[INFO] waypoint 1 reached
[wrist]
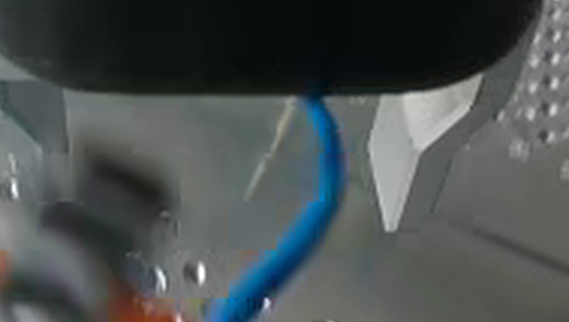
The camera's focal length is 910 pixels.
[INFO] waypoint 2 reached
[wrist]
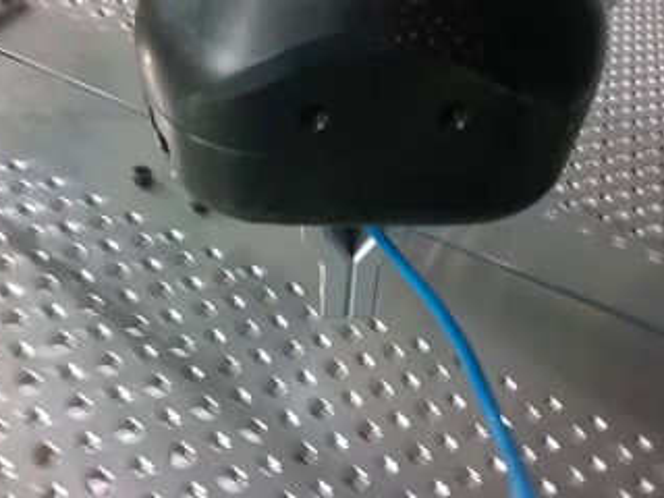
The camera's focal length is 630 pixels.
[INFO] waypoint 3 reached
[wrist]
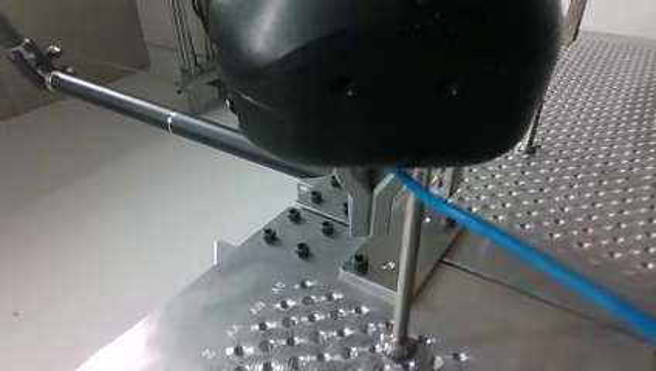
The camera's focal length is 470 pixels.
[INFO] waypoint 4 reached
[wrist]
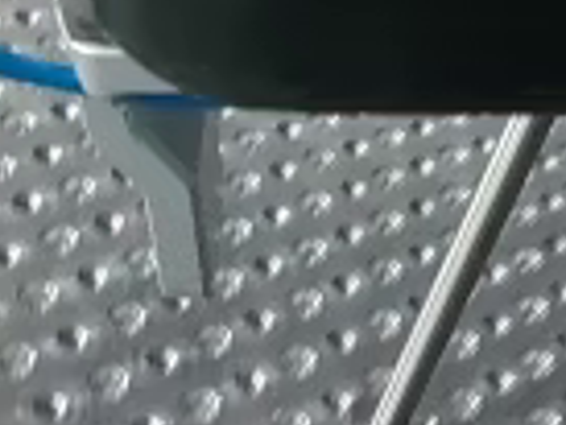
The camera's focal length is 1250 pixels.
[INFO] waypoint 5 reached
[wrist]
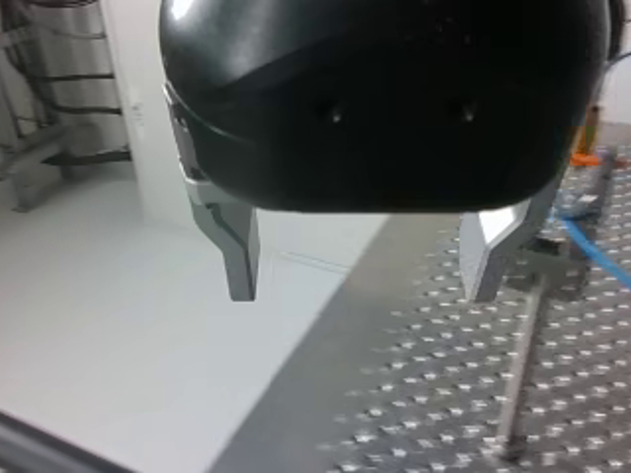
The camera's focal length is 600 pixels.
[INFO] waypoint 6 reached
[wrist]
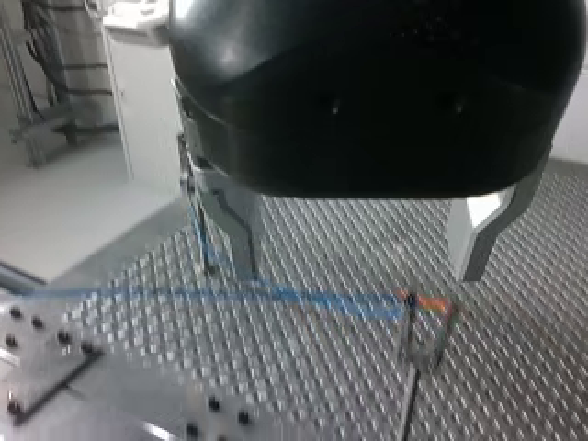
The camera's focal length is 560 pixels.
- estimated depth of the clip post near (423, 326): 567 mm
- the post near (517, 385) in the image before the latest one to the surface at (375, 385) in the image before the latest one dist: 90 mm
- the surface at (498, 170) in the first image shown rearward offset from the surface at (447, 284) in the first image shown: 53 mm
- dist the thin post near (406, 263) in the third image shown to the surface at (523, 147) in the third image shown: 282 mm
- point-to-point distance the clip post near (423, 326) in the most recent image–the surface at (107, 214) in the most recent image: 1618 mm
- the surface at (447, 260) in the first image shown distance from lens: 300 mm
